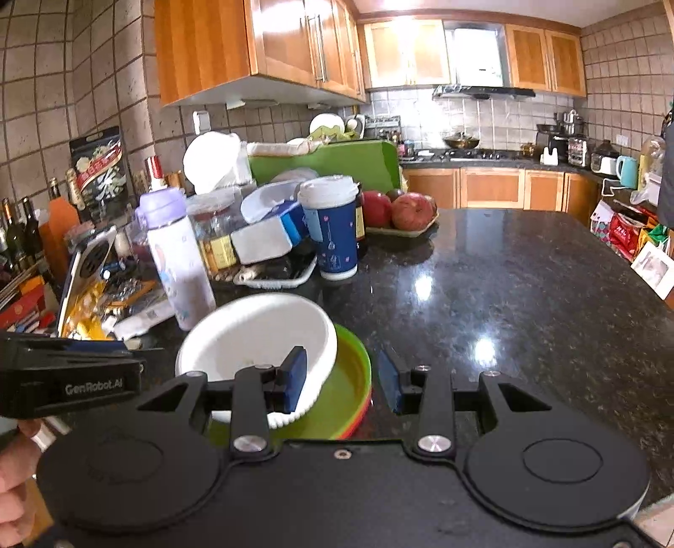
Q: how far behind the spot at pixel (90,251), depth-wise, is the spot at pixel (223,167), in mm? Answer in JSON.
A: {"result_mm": 239}
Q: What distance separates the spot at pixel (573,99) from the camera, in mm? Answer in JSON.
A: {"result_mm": 2159}
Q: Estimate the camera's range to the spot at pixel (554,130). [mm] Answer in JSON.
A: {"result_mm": 2284}
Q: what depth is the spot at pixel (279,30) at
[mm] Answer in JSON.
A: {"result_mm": 788}
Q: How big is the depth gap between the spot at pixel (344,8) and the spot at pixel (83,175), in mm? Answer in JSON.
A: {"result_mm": 964}
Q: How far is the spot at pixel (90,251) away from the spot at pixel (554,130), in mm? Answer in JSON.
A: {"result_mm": 3367}
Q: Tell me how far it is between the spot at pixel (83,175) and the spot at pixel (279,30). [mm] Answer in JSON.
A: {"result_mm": 782}
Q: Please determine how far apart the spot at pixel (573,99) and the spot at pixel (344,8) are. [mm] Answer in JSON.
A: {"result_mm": 2388}
